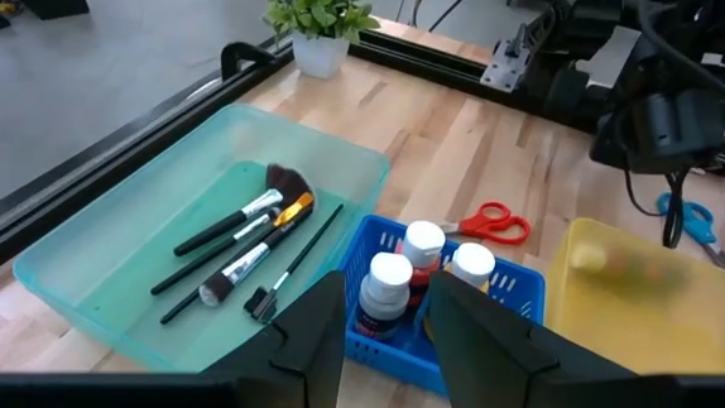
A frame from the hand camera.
The spot at pixel x=9, y=226 lies at roughly 0.34 m from the camera.
The distance from the camera to the spot at pixel x=548, y=248 comes out to 0.43 m.
The spot at pixel x=359, y=163 is at a depth of 0.41 m.
From the lens, the spot at pixel x=553, y=358 is about 0.06 m away.
The distance from the camera to the spot at pixel x=137, y=57 is 2.31 m.
The depth at the spot at pixel x=572, y=245 is 0.38 m.
Measured point to point, the spot at pixel x=315, y=150 and the spot at pixel x=572, y=245 are 0.26 m apart.
The z-distance from the camera to the spot at pixel x=315, y=150 is 0.43 m.
